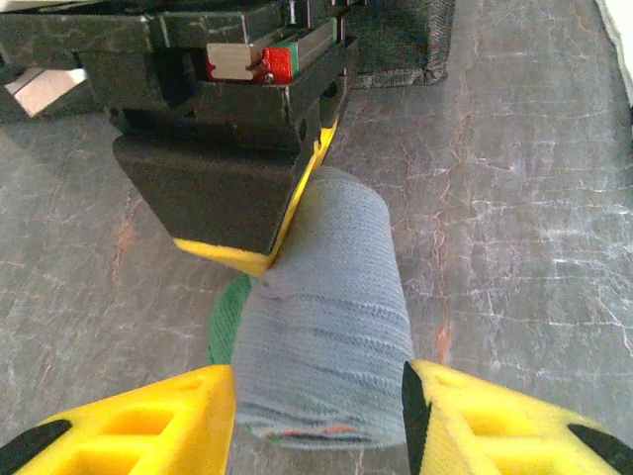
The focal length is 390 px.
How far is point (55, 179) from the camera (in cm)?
24.2
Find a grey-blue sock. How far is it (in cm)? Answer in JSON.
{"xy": [326, 326], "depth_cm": 11.7}
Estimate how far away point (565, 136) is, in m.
0.184
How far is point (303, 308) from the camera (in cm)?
12.0
